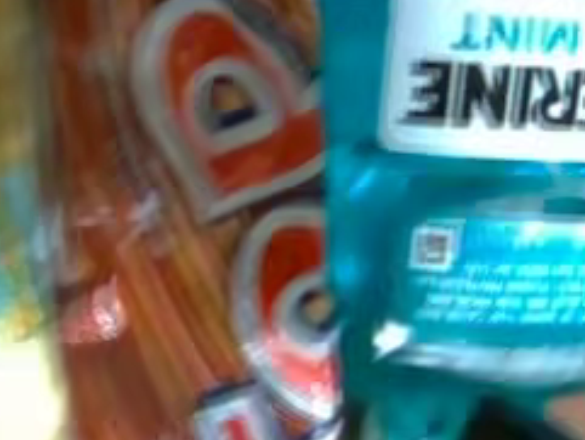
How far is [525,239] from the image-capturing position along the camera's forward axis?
0.391 ft

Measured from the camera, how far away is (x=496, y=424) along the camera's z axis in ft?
0.315

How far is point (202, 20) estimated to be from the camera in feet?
0.323

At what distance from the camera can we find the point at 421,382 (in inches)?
4.89

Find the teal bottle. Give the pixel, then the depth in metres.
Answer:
(532, 280), 0.121 metres

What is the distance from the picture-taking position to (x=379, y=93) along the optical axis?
0.368ft

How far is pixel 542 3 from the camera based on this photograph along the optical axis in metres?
0.112

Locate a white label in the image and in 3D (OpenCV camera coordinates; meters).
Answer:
[547, 69], at (0.033, -0.021, 0.115)

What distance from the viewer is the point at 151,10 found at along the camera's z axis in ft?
0.315

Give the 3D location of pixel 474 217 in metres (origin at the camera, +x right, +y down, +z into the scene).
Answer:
(0.024, -0.001, 0.117)

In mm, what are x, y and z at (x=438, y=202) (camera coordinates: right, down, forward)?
(19, -3, 116)

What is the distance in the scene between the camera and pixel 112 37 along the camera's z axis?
0.096 m

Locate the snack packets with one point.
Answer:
(175,207)
